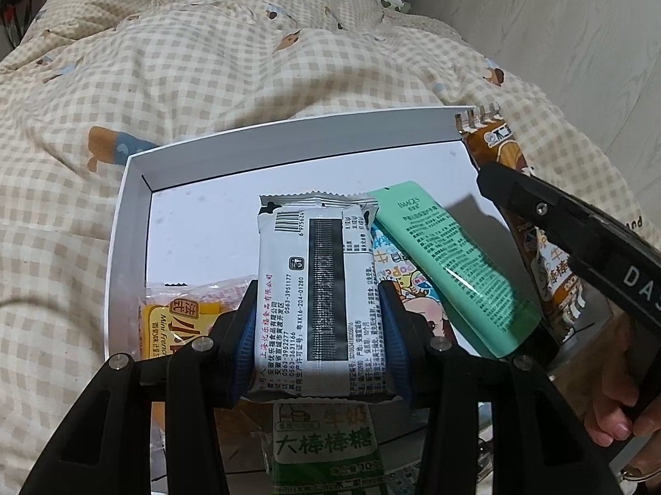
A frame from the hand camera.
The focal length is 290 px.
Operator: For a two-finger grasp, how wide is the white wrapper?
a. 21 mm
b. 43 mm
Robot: b.
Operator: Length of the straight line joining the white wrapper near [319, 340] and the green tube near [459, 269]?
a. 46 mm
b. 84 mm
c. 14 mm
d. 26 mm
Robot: b.
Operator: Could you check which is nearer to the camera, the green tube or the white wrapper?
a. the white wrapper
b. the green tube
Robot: a.
